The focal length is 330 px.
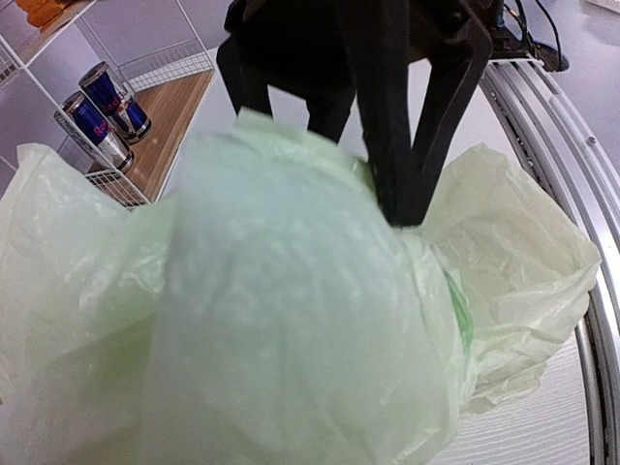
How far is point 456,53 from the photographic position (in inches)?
3.53

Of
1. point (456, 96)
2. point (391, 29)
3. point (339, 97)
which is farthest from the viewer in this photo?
point (339, 97)

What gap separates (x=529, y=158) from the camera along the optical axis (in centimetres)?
29.3

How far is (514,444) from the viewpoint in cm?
17.6

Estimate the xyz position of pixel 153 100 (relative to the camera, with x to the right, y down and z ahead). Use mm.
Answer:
(-271, -233, 537)

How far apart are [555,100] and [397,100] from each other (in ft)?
1.31

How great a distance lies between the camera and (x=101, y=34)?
0.57 metres

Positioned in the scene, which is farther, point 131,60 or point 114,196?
point 131,60

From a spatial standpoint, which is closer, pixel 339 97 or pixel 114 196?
pixel 339 97

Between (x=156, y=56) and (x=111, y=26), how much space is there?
0.13 meters

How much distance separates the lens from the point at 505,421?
18.7 cm

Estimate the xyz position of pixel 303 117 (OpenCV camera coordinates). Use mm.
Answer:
(4, -139, 404)

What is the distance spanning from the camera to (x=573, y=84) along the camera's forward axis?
31.6 centimetres

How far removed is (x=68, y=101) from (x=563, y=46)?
74.8 centimetres

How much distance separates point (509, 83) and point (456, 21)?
14.47 inches

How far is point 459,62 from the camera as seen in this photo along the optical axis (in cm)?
9.1

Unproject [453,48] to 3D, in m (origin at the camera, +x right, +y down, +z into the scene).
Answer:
(0.049, -0.057, 0.088)

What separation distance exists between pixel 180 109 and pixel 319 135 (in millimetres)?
426

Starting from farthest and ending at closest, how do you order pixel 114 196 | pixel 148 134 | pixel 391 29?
pixel 148 134
pixel 114 196
pixel 391 29

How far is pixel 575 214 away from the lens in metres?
0.24

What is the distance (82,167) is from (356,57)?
2.013 ft

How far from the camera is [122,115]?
428 millimetres

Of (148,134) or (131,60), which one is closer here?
(148,134)
